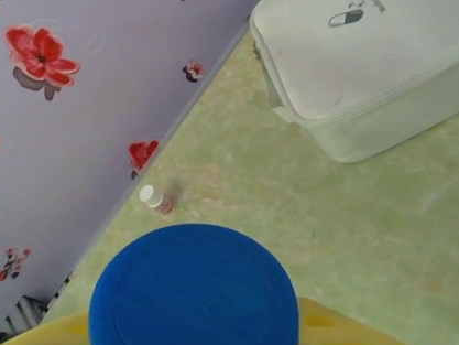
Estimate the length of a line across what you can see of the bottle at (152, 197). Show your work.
True span ≈ 5.7 cm
Endpoints: (140, 190), (172, 210)
Apparent span = √((172 - 140)² + (210 - 190)²) = 38 px
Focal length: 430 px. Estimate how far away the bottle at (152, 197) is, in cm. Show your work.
Distance = focal length · true span / apparent span = 430 · 5.7 / 38 = 64.5 cm
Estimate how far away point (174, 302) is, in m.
0.064
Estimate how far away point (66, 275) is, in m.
0.784
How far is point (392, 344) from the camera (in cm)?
6.6
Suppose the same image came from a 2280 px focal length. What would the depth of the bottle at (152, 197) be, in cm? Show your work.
Distance = focal length · true span / apparent span = 2280 · 5.7 / 38 = 342.0 cm
